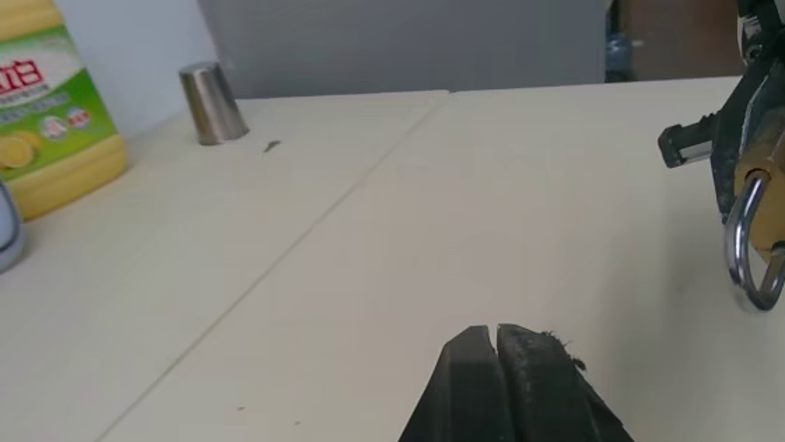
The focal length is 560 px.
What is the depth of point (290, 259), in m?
0.372
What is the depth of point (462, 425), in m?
0.067
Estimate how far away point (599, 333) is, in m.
0.264
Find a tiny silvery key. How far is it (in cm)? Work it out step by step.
Pixel: (218, 122)
Edge pixels: (201, 61), (225, 140)
Span in the image = √((225 − 201)² + (140 − 61)²) = 83 px
Physical span ≈ 7.9 cm
Depth = focal length × physical span / span in the image = 560 × 7.9 / 83 = 53.3 cm
